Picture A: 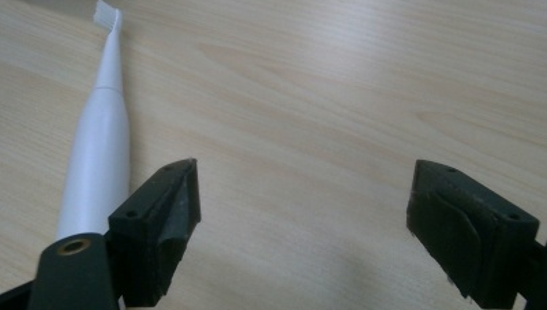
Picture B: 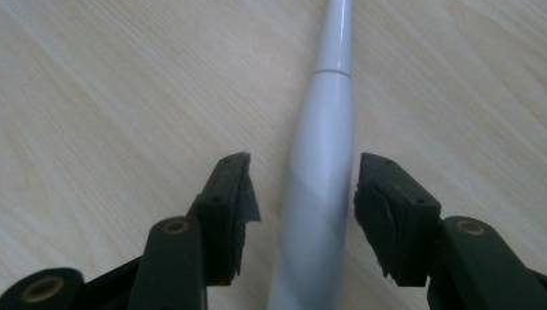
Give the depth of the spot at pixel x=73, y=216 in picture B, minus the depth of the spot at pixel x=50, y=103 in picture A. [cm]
-4.4 centimeters.

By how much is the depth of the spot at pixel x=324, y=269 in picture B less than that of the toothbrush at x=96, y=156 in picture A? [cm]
5.1 centimeters.

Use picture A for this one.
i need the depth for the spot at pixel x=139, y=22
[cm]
Approximately 21.7 centimeters.

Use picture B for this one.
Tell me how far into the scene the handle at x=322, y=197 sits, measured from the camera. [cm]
Approximately 8.6 centimeters.

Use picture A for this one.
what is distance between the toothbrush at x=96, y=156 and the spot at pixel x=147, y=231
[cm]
Approximately 9.3 centimeters.

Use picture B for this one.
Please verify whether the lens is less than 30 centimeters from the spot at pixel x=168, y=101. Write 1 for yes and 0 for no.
1

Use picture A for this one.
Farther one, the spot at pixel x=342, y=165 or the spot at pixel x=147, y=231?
The spot at pixel x=342, y=165.

